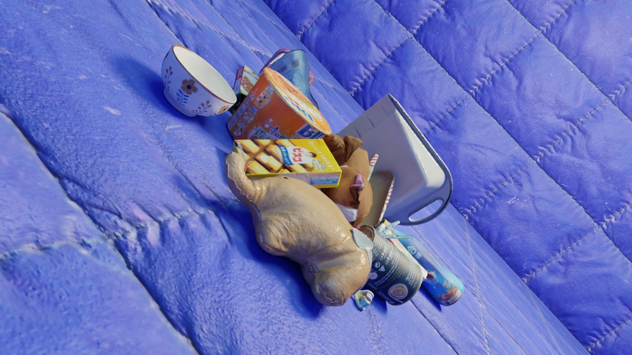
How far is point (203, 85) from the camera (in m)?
0.614
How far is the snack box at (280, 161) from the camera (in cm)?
64.6
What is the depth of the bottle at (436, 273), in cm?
91.1
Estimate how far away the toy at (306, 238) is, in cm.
55.4
